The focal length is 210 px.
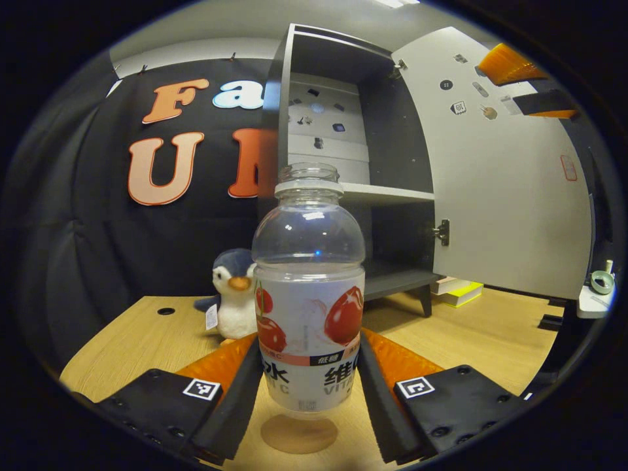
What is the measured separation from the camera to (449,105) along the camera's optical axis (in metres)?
0.31

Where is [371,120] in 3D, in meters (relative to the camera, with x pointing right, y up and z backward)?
(0.208, 0.466, -0.625)

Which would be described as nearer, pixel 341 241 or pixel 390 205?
pixel 341 241

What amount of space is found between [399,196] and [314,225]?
0.33 metres

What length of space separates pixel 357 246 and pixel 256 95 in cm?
96.7

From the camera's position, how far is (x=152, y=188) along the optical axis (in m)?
0.57

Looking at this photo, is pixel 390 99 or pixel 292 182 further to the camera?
pixel 390 99

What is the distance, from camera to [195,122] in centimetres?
62.0

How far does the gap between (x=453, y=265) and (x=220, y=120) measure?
92.8cm

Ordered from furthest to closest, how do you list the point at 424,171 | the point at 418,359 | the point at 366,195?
the point at 424,171
the point at 366,195
the point at 418,359

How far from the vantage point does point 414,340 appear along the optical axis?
335 millimetres

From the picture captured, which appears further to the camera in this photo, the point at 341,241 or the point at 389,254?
the point at 389,254

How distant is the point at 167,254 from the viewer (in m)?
0.60

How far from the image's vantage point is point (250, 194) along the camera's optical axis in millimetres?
682

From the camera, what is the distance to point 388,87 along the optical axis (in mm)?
500

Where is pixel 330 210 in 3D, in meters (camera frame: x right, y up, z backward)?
(0.008, 0.015, -0.107)

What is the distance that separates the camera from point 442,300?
0.48 metres

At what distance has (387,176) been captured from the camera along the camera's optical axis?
23.19 inches

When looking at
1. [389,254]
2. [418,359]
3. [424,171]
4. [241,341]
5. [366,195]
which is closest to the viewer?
[418,359]

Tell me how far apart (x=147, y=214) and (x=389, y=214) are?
31.41 inches

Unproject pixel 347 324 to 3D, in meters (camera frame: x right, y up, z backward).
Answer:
(0.017, -0.051, -0.097)

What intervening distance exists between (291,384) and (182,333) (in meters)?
0.43

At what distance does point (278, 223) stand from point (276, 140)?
24.1 cm
